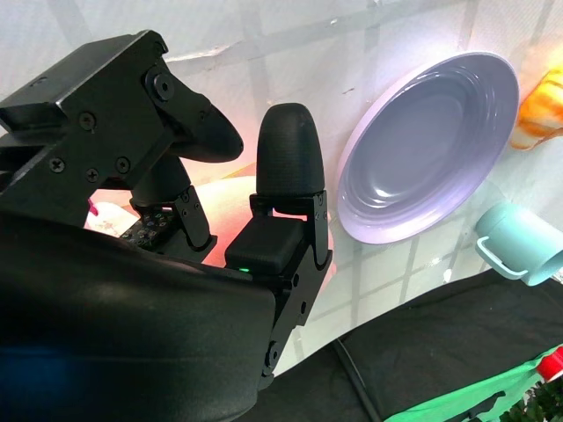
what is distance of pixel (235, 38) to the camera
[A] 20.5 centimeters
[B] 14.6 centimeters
A
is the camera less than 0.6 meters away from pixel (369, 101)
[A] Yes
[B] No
A
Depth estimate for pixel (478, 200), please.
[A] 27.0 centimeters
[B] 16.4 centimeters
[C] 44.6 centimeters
C
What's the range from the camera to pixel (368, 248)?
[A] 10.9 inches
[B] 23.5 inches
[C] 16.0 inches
C
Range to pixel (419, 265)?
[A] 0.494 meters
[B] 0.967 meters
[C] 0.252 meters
A
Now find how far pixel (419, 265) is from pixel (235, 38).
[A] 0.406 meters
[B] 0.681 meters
A
